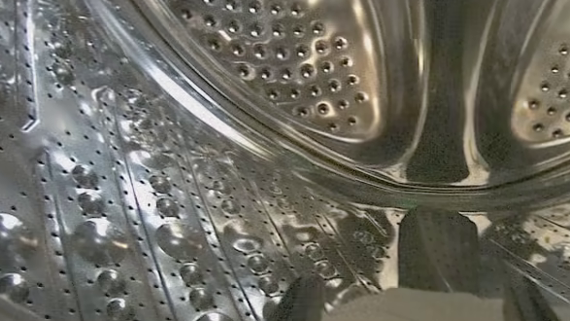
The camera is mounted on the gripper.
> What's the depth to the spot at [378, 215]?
30.5 centimeters.
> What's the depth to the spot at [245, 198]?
29.9 centimeters.
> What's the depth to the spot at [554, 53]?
26.3 centimeters.
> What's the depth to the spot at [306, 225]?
29.3 centimeters.
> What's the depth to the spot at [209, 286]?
24.5 centimeters.
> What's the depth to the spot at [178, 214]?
26.9 centimeters.
